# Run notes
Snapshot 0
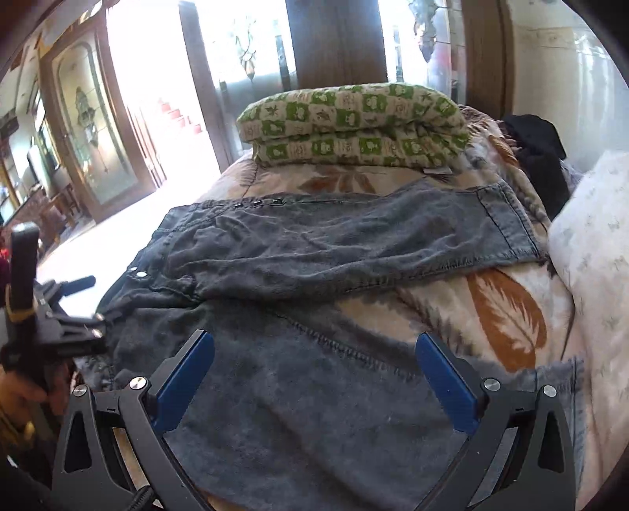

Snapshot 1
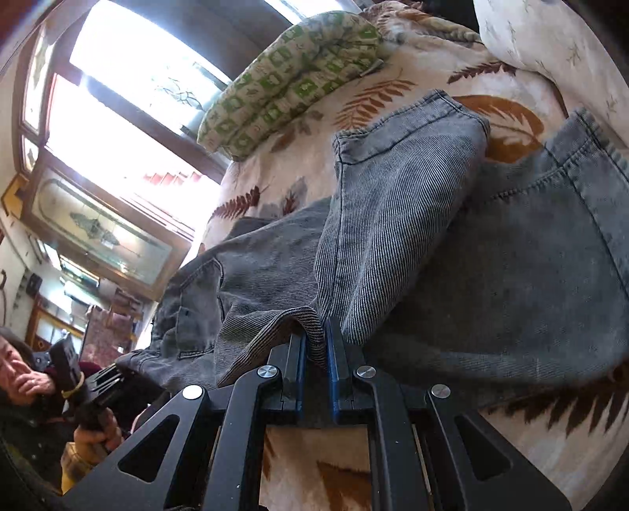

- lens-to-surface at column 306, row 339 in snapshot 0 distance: 21.6 cm.
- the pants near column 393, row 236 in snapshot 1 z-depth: 12.1 cm.
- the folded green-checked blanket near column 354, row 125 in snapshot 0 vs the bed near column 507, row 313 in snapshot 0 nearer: The bed.
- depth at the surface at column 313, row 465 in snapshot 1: 13.4 cm.
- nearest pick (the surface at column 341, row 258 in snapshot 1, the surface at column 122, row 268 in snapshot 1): The surface at column 341, row 258 in snapshot 1.
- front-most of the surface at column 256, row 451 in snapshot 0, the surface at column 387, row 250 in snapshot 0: The surface at column 256, row 451 in snapshot 0.
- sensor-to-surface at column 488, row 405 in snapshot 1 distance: 8.8 cm.
